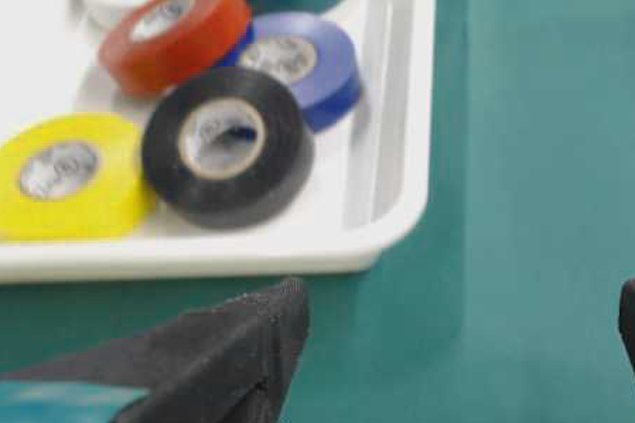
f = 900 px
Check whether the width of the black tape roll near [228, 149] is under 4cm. No
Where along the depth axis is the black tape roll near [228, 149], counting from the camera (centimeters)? About 41.3cm
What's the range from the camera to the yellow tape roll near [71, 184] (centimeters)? About 40.0cm
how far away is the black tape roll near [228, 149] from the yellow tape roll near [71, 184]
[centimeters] About 7.0cm
